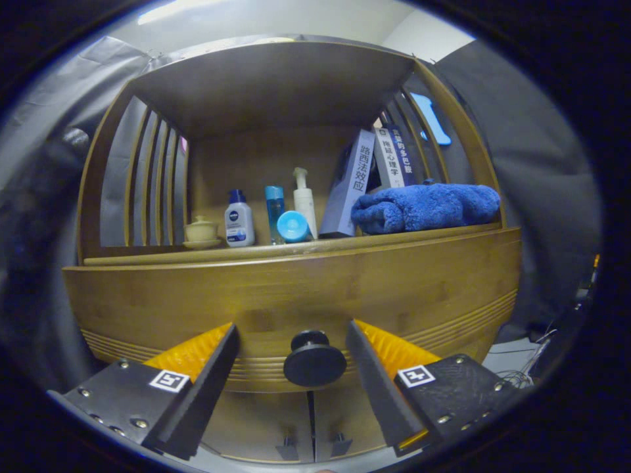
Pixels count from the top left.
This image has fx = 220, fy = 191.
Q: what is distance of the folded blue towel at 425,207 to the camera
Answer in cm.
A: approximately 19.5 centimetres
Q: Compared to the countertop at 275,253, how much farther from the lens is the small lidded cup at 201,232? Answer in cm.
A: approximately 23.8 centimetres
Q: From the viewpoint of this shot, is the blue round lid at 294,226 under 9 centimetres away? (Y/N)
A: N
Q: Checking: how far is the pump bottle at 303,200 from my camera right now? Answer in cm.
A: approximately 47.2 centimetres
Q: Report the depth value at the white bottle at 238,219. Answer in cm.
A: approximately 43.1 centimetres
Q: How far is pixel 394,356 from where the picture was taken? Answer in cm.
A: approximately 9.4 centimetres
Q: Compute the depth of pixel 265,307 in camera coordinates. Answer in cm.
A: approximately 15.6 centimetres
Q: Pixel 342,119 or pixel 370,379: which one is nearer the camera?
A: pixel 370,379
